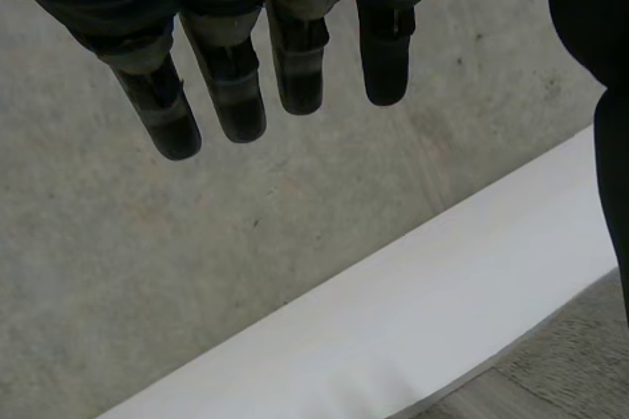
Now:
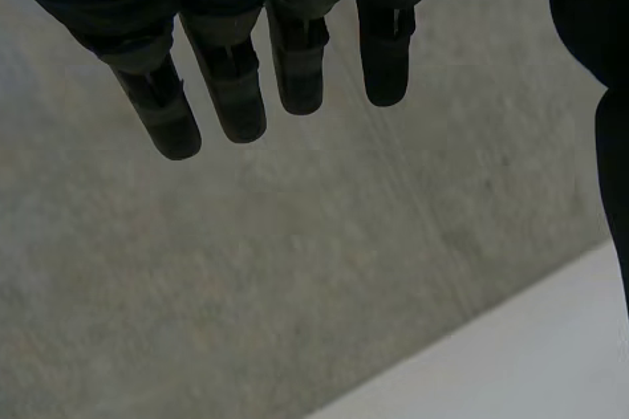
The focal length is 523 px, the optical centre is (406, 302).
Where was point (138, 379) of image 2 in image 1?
[81, 276]
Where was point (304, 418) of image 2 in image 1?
[267, 315]
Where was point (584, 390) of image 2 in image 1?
[567, 272]
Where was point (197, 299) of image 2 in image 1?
[140, 185]
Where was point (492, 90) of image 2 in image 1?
out of view
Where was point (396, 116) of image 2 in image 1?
out of view
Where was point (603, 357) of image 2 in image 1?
[585, 239]
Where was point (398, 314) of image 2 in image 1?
[364, 205]
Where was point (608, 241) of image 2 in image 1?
[583, 130]
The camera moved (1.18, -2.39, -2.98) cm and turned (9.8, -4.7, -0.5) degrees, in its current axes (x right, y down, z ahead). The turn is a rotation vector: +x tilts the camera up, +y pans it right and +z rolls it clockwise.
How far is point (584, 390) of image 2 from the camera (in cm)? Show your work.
Same point in image 1: (567, 272)
Lens distortion: small
Corrected for the turn = (567, 272) rotated by (-9.8, 4.7, 0.5) degrees = (616, 364)
Disparity in x = 616 - 584 = 32 px
Pixels from centre = 616 - 406 = 210 px
Depth = (focal length * move right - pixels from centre * move ahead) / disparity = (523 * 1.18 - 210 * (-2.98)) / 32 = (617.14 - (-625.8)) / 32 = 1242.94 / 32 = 38.8 cm
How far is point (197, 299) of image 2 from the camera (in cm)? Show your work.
Same point in image 1: (140, 185)
Lens distortion: small
Corrected for the turn = (140, 185) rotated by (-9.8, 4.7, 0.5) degrees = (198, 277)
Disparity in y = 277 - 299 = -22 px
Pixels from centre = 277 - 302 = -25 px
Depth = (focal length * move down - pixels from centre * move ahead) / disparity = (523 * (-2.39) - (-25) * (-2.98)) / (-22) = (-1249.97 - 74.5) / (-22) = -1324.47 / (-22) = 60.2 cm
